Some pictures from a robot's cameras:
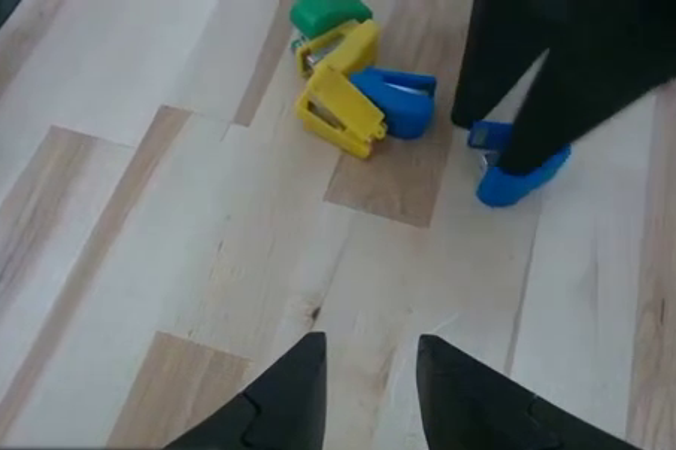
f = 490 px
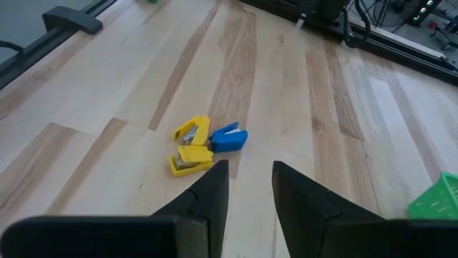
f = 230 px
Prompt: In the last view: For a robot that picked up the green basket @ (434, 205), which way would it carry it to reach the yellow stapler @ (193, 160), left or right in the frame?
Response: left

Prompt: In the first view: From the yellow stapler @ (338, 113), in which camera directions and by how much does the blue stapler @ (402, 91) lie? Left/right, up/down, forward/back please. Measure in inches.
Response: right: 1 inch / up: 0 inches / forward: 0 inches

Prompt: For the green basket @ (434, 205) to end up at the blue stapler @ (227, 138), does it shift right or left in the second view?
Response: left

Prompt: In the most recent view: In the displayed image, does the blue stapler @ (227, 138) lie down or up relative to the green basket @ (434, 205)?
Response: up

